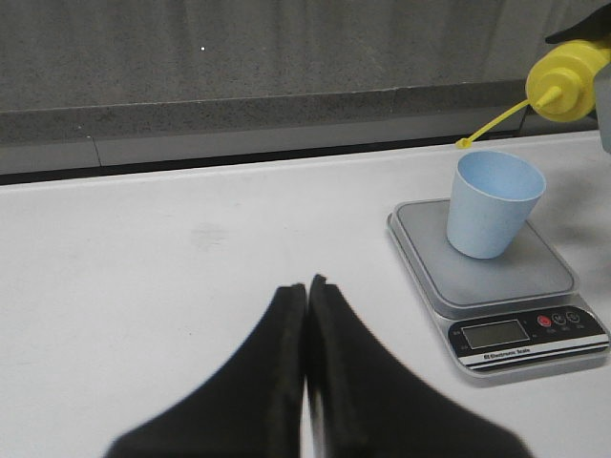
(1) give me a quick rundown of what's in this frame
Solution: A white tabletop with a grey digital scale on the right and a light blue cup sitting on it. A yellow nozzle or bottle top comes in from the right edge, with its tip over the cup. A dark speckled surface runs along the back, and a blurry dark gripper shape is at the bottom.
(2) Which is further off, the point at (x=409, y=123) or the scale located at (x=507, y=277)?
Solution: The point at (x=409, y=123)
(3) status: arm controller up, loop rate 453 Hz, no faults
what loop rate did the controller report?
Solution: 453 Hz
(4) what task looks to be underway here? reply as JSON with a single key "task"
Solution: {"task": "dispensing something from a yellow-nozzled container into a cup on a scale"}
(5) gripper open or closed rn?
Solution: Looks closed
